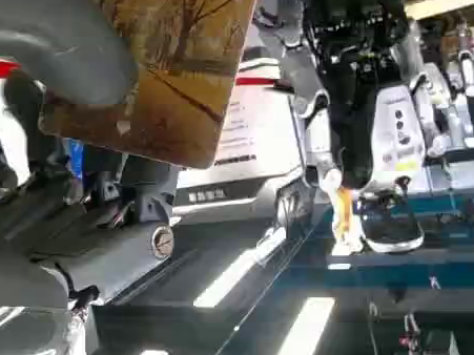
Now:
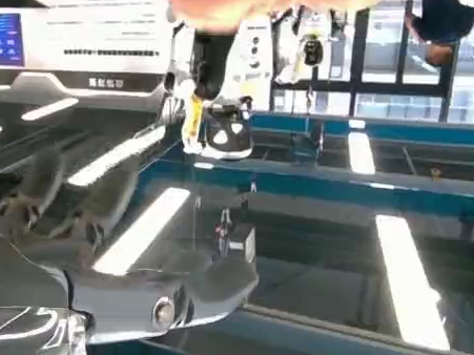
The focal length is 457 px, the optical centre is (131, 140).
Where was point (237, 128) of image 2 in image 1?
[397, 215]
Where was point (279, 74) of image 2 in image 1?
[430, 146]
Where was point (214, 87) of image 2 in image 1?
[363, 173]
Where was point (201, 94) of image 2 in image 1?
[349, 183]
